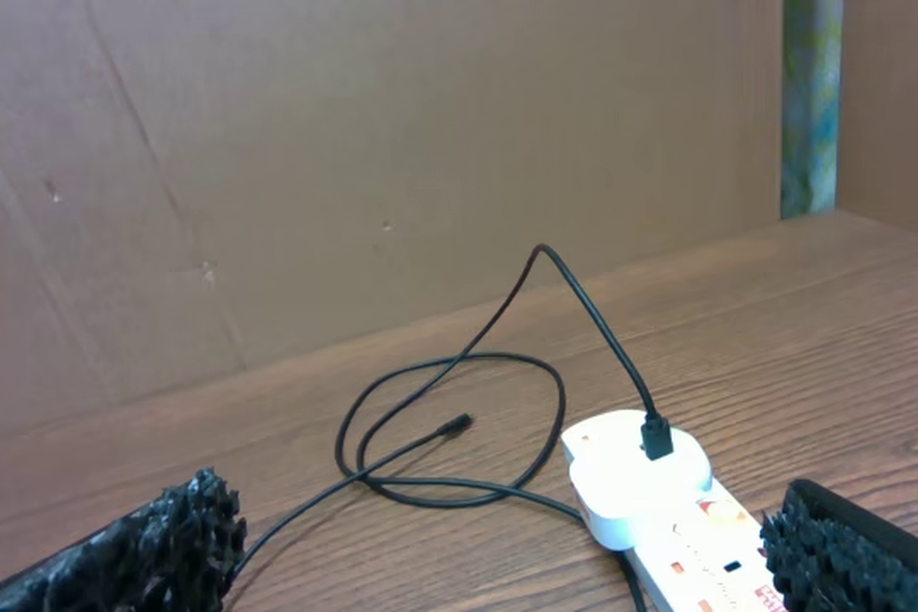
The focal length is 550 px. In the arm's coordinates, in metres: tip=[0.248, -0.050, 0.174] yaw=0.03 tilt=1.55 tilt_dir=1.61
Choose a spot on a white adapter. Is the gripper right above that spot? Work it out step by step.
White adapter: at (663, 515)
Spot straight below the gripper: below the image
Error right in the image ≈ 0.043 m
Error up in the image ≈ 0.128 m
Image right, in the arm's axes = (cos(yaw), sin(yaw)) = (cos(0.03), sin(0.03)) = (1.000, 0.030)
Image up, in the arm's axes = (-sin(yaw), cos(yaw)) = (-0.030, 1.000)
Move = error right × image right + error up × image up = 0.043 × (1.000, 0.030) + 0.128 × (-0.030, 1.000) = (0.039, 0.129) m
New position = tip + move = (0.248, -0.050) + (0.039, 0.129) = (0.287, 0.079) m
Length of the move = √(0.039² + 0.129²) = 0.135 m
Lined up (within 0.02 m)? 0.135 ≥ 0.02, so no
